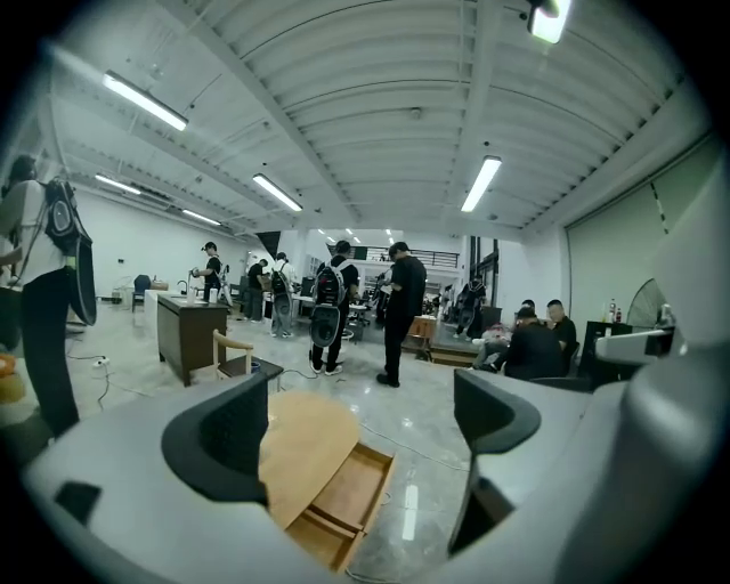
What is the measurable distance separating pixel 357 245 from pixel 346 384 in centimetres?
395.5

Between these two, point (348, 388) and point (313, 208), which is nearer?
point (348, 388)

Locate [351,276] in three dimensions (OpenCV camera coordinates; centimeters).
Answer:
(-13.6, -15.5, 188.5)

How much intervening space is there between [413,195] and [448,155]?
1.046m

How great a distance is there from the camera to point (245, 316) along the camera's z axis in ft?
13.296

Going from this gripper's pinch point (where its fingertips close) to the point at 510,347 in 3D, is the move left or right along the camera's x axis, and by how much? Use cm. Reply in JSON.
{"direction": "right", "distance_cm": 134.5}

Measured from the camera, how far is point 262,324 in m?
3.745

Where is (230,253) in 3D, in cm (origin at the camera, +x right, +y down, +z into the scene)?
(-392.3, -109.0, 429.0)

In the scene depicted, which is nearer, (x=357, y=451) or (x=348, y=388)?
(x=357, y=451)

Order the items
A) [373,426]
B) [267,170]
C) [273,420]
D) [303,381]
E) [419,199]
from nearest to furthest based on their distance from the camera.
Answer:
[273,420], [373,426], [303,381], [267,170], [419,199]

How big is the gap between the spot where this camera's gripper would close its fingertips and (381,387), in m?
2.034

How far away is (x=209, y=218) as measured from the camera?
350.0 centimetres

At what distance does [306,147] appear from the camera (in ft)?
5.622

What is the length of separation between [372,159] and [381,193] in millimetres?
833

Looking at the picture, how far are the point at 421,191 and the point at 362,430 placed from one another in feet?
10.545

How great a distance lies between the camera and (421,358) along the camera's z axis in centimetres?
300.4

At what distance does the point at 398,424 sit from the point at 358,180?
318.6 centimetres

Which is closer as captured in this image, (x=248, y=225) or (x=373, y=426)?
(x=373, y=426)

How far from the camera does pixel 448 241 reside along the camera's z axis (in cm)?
477.4

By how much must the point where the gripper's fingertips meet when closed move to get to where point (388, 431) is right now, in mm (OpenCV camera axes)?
(180, 1049, 1009)

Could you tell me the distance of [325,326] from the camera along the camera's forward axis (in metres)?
1.813

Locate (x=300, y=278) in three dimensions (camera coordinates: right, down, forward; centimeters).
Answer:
(-166.6, -31.0, 435.6)

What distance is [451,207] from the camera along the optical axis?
2.778 m

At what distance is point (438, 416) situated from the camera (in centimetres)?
132.1

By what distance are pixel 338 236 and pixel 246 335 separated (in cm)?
346.1

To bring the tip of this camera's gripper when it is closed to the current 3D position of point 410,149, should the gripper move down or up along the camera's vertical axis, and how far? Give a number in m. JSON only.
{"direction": "up", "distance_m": 1.771}

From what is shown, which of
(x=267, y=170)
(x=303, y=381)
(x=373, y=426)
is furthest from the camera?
(x=267, y=170)
